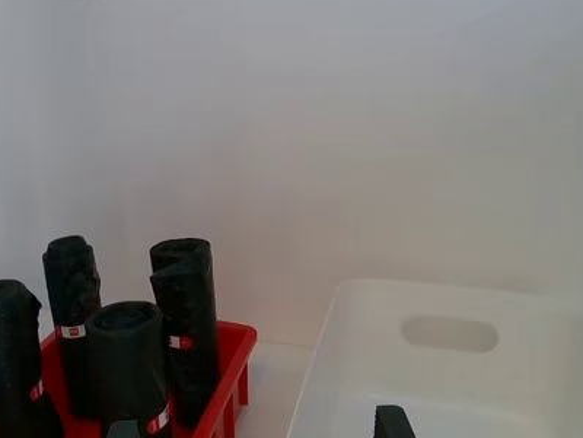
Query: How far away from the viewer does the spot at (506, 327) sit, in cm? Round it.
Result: Roughly 48 cm
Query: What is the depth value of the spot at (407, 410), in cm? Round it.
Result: Roughly 49 cm
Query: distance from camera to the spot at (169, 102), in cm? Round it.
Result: Roughly 55 cm
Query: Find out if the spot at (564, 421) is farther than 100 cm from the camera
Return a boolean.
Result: False
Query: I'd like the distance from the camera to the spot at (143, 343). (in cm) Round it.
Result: Roughly 32 cm
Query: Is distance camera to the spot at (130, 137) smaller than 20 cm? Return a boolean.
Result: False
